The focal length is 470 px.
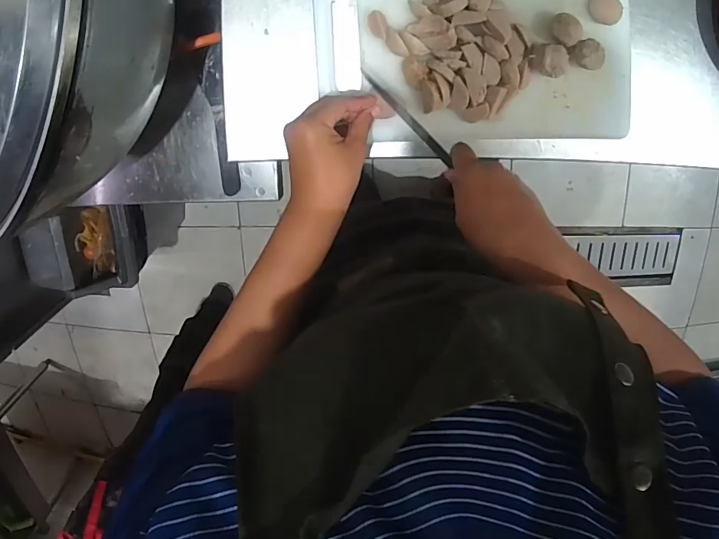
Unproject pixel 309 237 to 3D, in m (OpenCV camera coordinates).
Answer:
(-0.042, -0.026, 0.392)

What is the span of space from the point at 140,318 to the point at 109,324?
0.581 ft

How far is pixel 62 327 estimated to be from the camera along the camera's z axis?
1789mm

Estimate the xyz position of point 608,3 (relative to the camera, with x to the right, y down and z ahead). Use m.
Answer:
(0.245, -0.256, 0.359)

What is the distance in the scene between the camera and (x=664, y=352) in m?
0.32

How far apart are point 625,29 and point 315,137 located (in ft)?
1.13

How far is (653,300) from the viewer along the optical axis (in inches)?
57.84

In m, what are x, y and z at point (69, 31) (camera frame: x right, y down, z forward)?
(-0.234, -0.184, 0.287)

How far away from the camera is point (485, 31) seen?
385mm

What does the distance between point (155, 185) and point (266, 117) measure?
41.1 cm

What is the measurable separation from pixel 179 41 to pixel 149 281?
3.640 ft

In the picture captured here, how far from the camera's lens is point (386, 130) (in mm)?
450

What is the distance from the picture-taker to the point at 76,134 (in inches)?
14.49

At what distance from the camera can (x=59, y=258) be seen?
0.93 meters

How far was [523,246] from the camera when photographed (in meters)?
0.33

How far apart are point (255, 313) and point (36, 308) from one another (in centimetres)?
100.4

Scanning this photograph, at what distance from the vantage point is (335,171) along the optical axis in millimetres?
387
